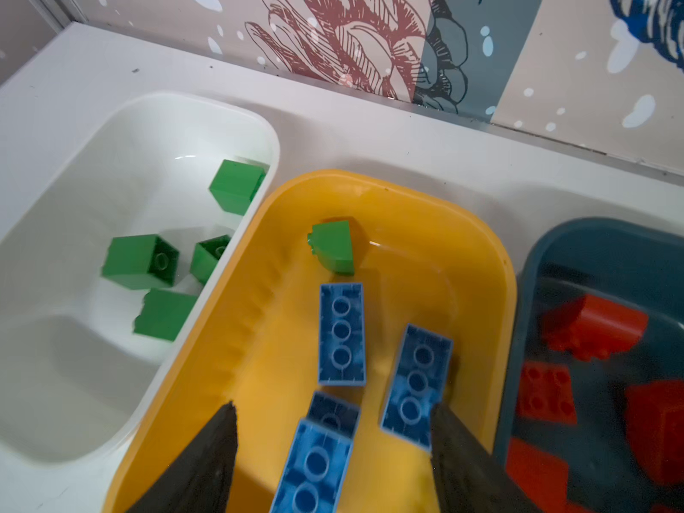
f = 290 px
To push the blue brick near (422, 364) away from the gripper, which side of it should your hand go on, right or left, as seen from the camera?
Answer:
Left
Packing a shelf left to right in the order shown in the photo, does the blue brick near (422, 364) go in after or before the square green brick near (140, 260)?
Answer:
After
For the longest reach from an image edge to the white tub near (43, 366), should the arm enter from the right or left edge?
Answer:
Right
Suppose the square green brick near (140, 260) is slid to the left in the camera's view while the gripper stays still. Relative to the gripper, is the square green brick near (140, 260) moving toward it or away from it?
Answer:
Away from it
